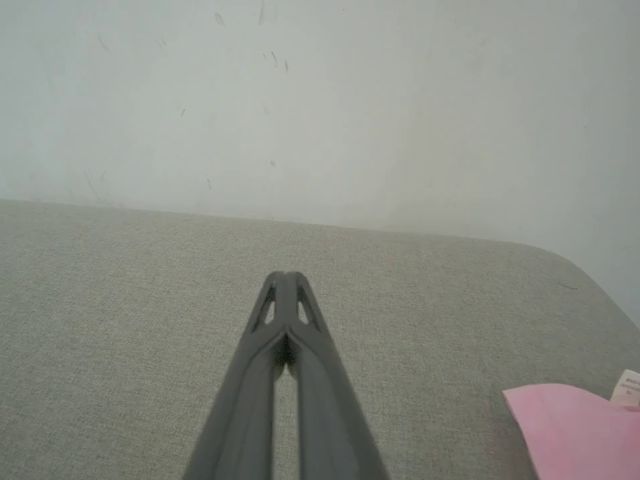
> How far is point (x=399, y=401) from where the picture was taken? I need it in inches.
9.4 inches
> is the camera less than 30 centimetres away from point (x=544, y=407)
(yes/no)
yes
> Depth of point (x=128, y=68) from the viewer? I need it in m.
0.501 metres
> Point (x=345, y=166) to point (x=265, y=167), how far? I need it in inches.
5.5 inches
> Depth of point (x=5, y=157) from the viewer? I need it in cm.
61.8 centimetres
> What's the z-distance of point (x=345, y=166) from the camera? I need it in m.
0.559 metres
